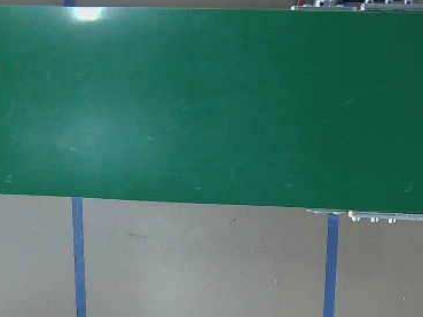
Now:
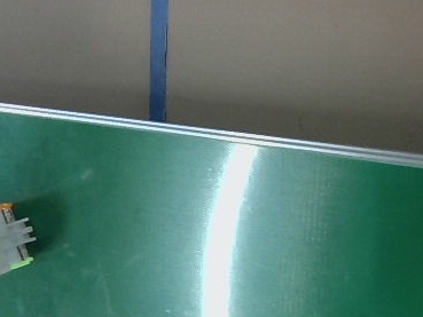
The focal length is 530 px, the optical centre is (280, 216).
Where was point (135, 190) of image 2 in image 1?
[67, 45]
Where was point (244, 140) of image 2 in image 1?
[127, 8]
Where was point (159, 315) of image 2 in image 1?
[87, 118]
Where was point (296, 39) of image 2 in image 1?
out of view
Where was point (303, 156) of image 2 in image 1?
[159, 13]
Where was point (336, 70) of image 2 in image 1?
out of view
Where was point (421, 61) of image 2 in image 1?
out of view
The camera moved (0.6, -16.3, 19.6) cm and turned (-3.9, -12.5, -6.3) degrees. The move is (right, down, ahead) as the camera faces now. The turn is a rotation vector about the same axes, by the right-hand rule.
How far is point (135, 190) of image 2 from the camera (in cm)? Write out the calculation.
Match in image 1: (67, 45)
Lens distortion: small
Corrected for the turn = (67, 45) rotated by (3.9, 12.5, 6.3) degrees = (209, 0)
Parallax in y = 0 - 190 = -190 px
Pixels from centre = 0 - 216 = -216 px
Depth = (focal length * move down - pixels from centre * move ahead) / parallax = (530 * (-16.3) - (-216) * 19.6) / (-190) = (-8639 - (-4233.6)) / (-190) = -4405.4 / (-190) = 23.2 cm
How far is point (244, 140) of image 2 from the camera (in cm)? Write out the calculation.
Match in image 1: (127, 8)
Lens distortion: small
Corrected for the turn = (127, 8) rotated by (3.9, 12.5, 6.3) degrees = (269, -36)
Parallax in y = -36 - 140 = -176 px
Pixels from centre = -36 - 216 = -252 px
Depth = (focal length * move down - pixels from centre * move ahead) / parallax = (530 * (-16.3) - (-252) * 19.6) / (-176) = (-8639 - (-4939.2)) / (-176) = -3699.8 / (-176) = 21.0 cm
